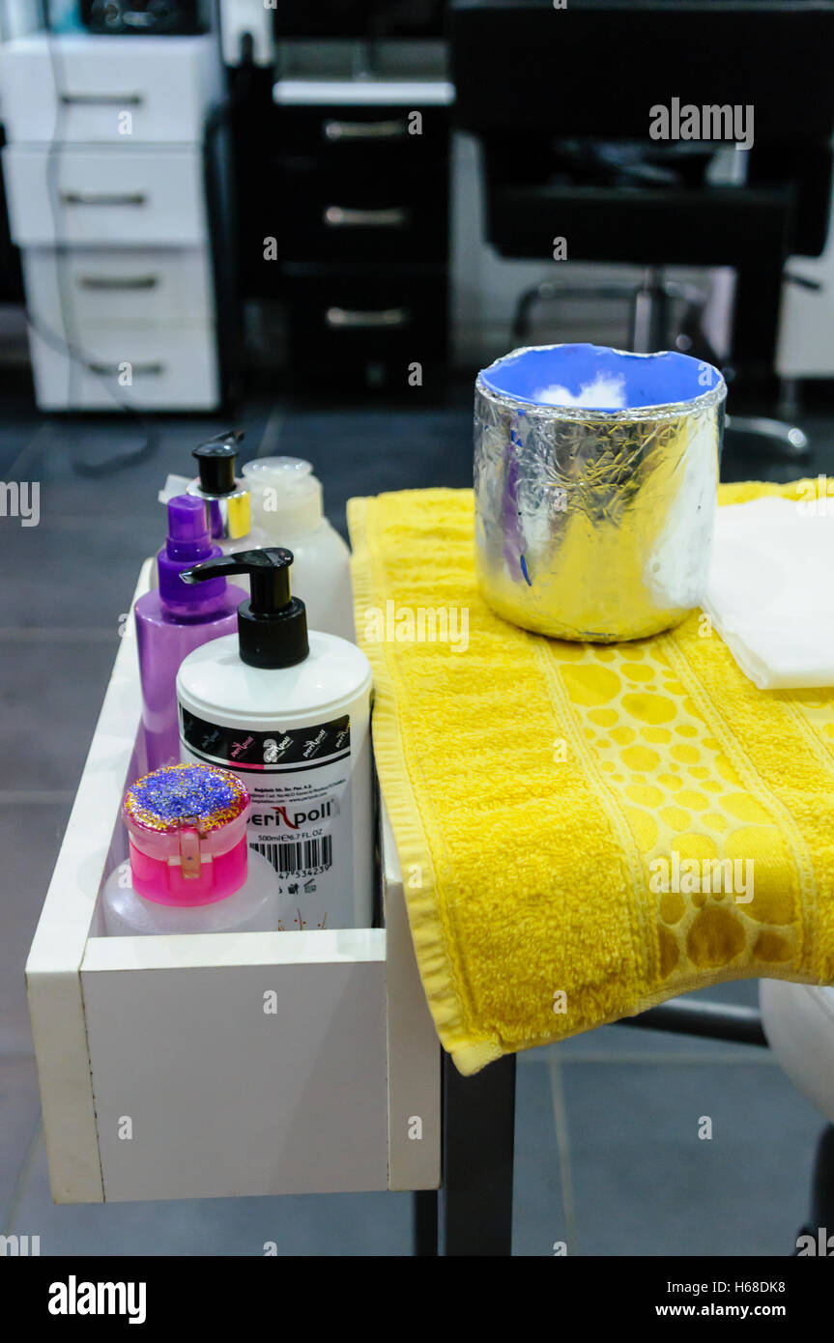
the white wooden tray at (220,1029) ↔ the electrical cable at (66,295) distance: 229.6 cm
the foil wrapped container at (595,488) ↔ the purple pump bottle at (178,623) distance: 21.6 cm
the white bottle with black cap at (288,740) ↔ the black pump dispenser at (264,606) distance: 6.4 cm
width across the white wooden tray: 21.4 cm
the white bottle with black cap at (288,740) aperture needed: 8.7 cm
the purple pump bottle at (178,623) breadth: 5.0 cm
